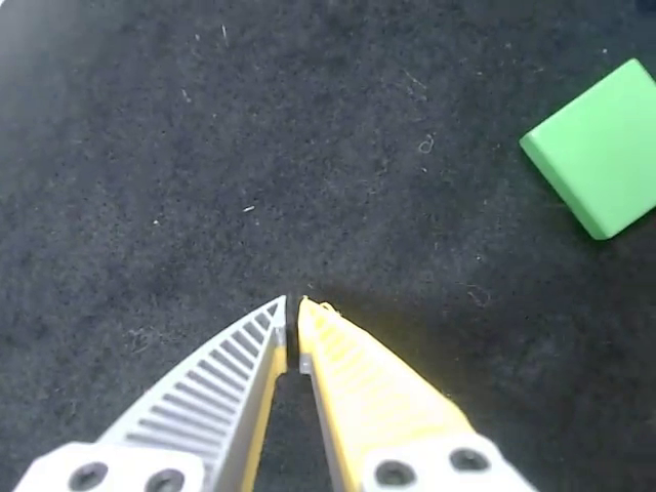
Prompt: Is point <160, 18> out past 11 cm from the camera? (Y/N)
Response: Y

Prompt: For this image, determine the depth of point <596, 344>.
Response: About 13.1 cm

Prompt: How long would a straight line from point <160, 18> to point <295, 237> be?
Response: About 7.4 cm

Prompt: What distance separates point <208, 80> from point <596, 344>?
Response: About 13.3 cm

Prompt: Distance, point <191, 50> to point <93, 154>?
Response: About 4.1 cm

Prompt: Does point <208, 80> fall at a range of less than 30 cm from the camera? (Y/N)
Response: Y

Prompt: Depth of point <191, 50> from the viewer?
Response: About 13.5 cm

